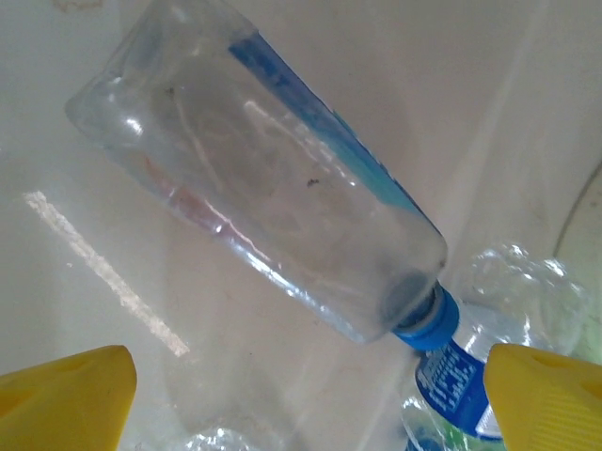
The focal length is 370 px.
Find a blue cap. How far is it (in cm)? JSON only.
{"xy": [431, 334], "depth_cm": 15.5}
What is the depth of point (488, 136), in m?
0.178
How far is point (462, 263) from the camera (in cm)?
20.3
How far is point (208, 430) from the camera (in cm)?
19.1
